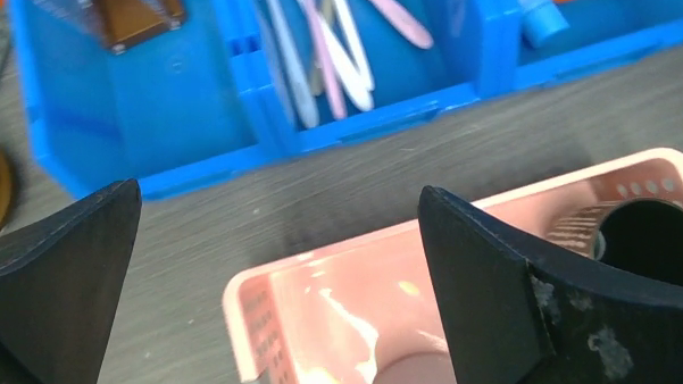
- What is the distance that the fingertips are from the pink basket located at (330, 310)?
- 25.8 cm
